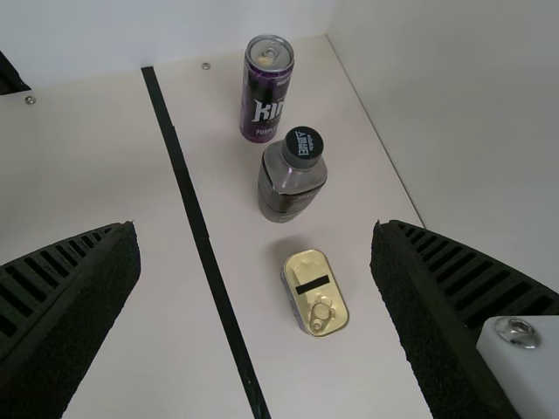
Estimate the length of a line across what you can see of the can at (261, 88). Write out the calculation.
True span: about 5.3 cm
Opposite edges: (243, 87), (287, 90)
Apparent span = sqrt((287 - 243)^2 + (90 - 87)^2) = 44 px
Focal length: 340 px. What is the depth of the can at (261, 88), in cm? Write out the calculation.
Distance from the camera = focal length * true span / apparent span = 340 * 5.3 / 44 = 41.0 cm
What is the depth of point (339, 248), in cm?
48.0
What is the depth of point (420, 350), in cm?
7.8
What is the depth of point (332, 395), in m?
0.41
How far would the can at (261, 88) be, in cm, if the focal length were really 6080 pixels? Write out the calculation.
Distance from the camera = focal length * true span / apparent span = 6080 * 5.3 / 44 = 732.4 cm
